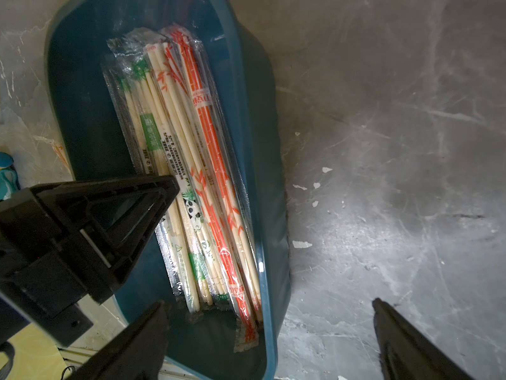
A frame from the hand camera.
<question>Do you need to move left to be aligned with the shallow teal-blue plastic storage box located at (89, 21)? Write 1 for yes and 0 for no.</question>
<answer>1</answer>
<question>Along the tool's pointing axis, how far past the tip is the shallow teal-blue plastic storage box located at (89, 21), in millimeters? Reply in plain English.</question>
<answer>In the pointing direction, the distance still to close between the jaws and the shallow teal-blue plastic storage box located at (89, 21) is 102 mm.</answer>
